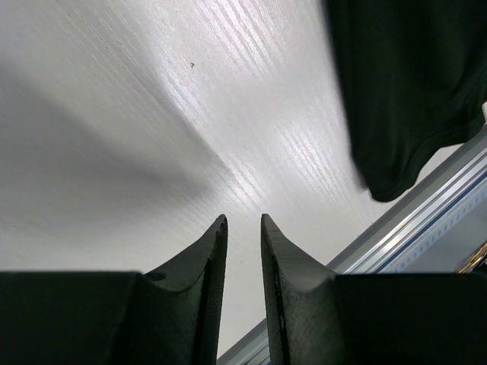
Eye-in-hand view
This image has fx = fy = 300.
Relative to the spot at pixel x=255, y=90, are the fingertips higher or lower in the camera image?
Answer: lower
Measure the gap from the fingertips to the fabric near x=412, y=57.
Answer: 13.9 cm
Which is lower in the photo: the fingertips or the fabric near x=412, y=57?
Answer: the fingertips
